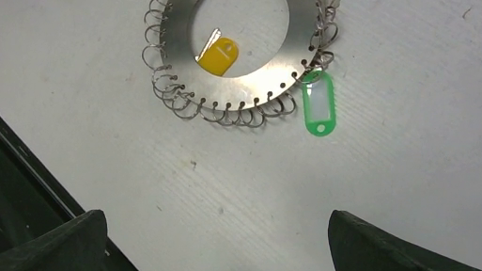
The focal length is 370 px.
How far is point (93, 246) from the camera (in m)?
0.13
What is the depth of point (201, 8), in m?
0.31
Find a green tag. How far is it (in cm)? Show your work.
Location: (319, 105)
Edge pixels: (316, 71), (321, 135)
Size in pixels = √((321 - 316)² + (135 - 71)²) = 64 px
True size ≈ 4.8 cm
Depth = focal length · true size / size in pixels = 370 · 4.8 / 64 = 27.8 cm
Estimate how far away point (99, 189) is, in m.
0.34
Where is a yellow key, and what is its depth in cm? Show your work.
Location: (218, 55)
Edge pixels: (208, 72), (230, 38)
Size in pixels = √((230 - 208)² + (72 - 38)²) = 40 px
True size ≈ 3.2 cm
Depth = focal length · true size / size in pixels = 370 · 3.2 / 40 = 29.6 cm
